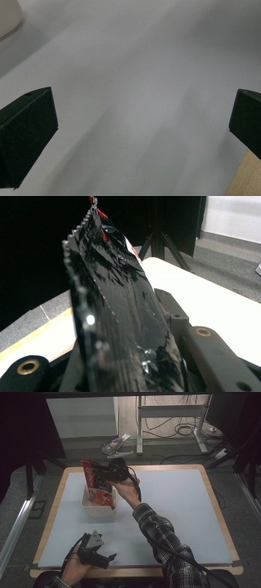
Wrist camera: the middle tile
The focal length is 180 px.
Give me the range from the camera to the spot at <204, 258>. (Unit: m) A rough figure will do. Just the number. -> 1.46
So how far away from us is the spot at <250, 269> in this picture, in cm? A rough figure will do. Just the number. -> 129
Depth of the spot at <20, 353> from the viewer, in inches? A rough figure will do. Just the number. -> 12
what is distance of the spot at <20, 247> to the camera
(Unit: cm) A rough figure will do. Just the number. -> 87
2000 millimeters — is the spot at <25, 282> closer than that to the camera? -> Yes.
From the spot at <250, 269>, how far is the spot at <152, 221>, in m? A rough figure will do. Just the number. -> 0.77
